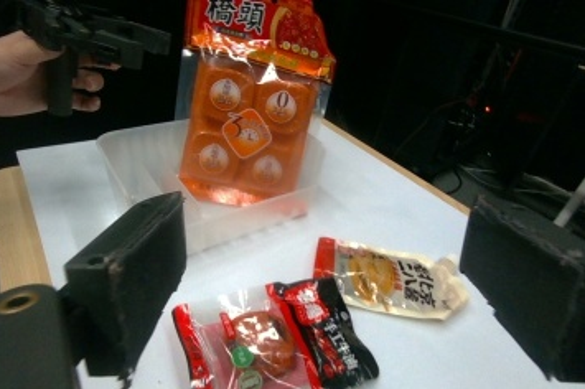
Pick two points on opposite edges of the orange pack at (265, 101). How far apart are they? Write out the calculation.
Real span ≈ 14.9 cm
Edges: (193, 99), (316, 104)
Span in pixels = √((316 - 193)² + (104 - 99)²) = 123 px
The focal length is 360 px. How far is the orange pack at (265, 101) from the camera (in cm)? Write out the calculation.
Depth = focal length × real span / span in pixels = 360 × 14.9 / 123 = 43.6 cm
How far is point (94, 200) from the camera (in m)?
0.442
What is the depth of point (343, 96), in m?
1.755
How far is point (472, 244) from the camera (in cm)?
9.1
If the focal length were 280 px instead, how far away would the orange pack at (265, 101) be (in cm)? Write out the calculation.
Depth = focal length × real span / span in pixels = 280 × 14.9 / 123 = 33.9 cm
